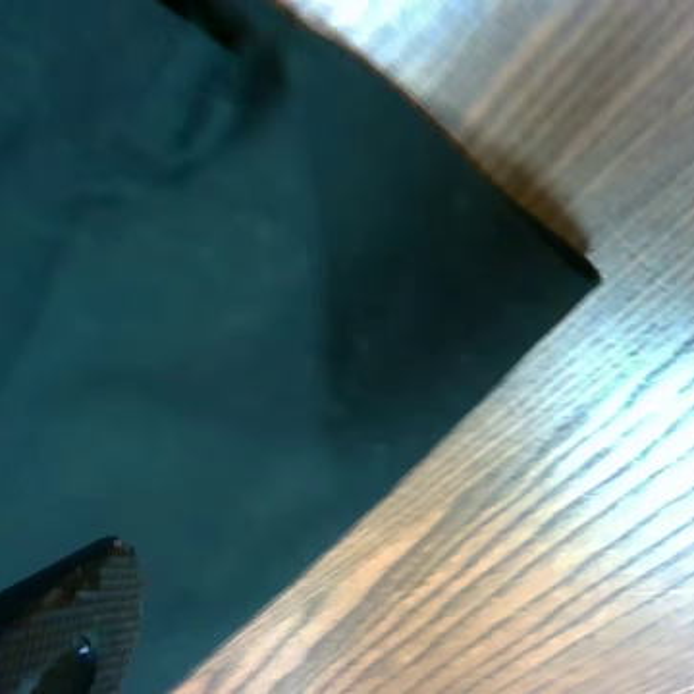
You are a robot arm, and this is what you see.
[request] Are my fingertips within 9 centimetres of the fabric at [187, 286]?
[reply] No
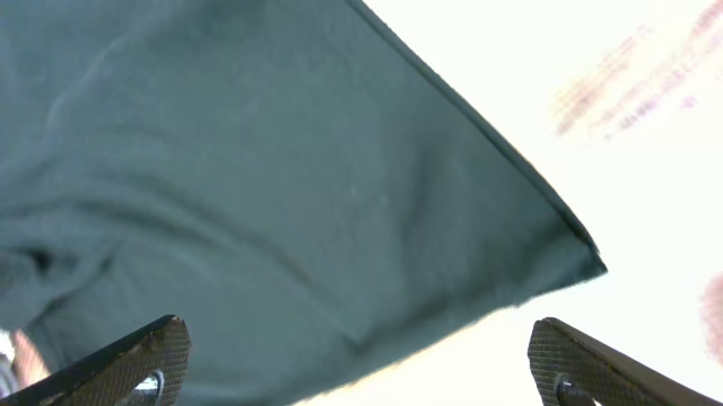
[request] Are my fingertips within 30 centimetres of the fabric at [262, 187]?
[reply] Yes
